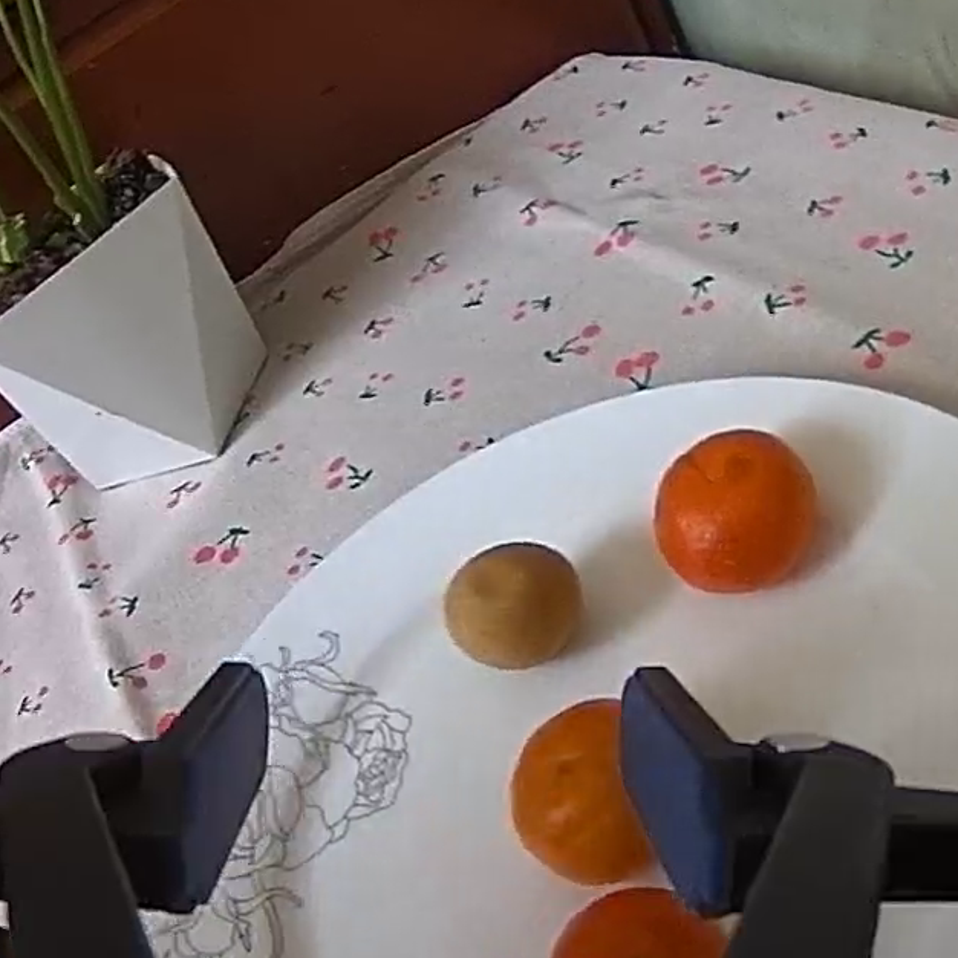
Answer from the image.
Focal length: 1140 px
(1) Should the robot plan a wider path for the pot at (130,337) than for the brown fruit at (513,605)? Format: JSON
Solution: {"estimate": "yes"}
(2) Suppose the image is cut down the middle and the two halves trade places. Would the part of the plate at (957,620) then sit in the right-hand half? Format: JSON
Solution: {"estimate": "no"}
(3) Would a computed width ratio of the brown fruit at (513,605) over the pot at (130,337) below one be a mistake? Format: JSON
Solution: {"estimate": "no"}
